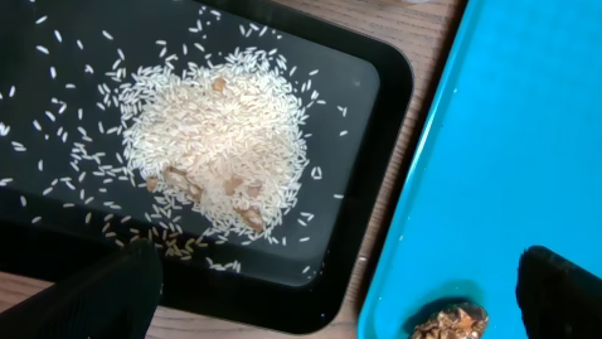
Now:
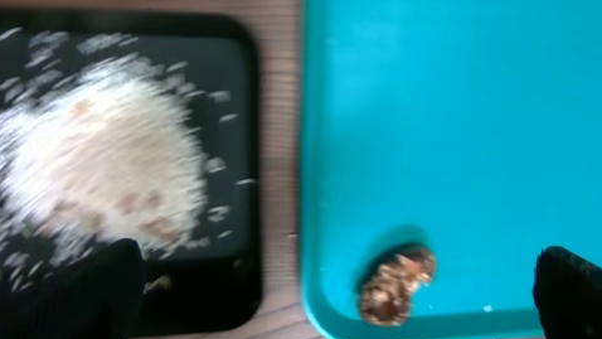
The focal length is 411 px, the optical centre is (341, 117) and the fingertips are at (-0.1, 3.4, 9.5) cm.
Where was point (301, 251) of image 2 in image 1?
[371, 277]
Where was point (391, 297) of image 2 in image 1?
out of view
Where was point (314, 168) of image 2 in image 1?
[405, 202]
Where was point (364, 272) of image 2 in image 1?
[417, 314]
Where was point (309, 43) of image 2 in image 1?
[437, 87]
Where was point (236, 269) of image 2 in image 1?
[304, 274]
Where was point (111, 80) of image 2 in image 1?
[254, 66]
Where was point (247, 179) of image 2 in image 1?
[341, 195]
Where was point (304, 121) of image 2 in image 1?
[412, 157]
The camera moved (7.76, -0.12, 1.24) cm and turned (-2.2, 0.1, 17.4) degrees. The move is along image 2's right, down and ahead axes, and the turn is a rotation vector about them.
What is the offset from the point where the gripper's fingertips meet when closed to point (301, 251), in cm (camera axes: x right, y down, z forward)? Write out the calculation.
Match in image 1: (371, 277)
Lens distortion: small
Corrected for the turn = (371, 277) rotated by (2.2, -0.1, -17.4) degrees = (413, 243)
Shift in x = 413 - 301 = 112 px
Pixels from centre = 413 - 341 = 72 px
Depth = (focal length · move right - pixels from centre · move ahead) / shift = (411 · 7.76 - 72 · 1.24) / 112 = (3189.36 - 89.28) / 112 = 3100.08 / 112 = 27.7 cm
Right of the camera = (x - centre x) · depth / focal length = (301 - 341) · 27.7 / 411 = -2.7 cm
Down from the camera = (y - centre y) · depth / focal length = (251 - 117) · 27.7 / 411 = 9.0 cm
From the fingertips = (right, down, depth) - fingertips = (-2.7, 9.0, 27.7) - (-0.1, 3.4, 9.5) = (-2.6, 5.6, 18.2) cm
Between the fingers? no
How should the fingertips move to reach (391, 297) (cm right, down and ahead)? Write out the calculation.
Match in image 1: out of view, so can't triangulate
Estimated depth ≈ 27.3 cm
Right of the camera ≈ 3.4 cm
Down from the camera ≈ 12.1 cm
From the fingertips = (right, down, depth) - fingertips = (3.4, 12.1, 27.3) - (-0.1, 3.4, 9.5) = (3.5, 8.7, 17.8) cm
Between the fingers? no
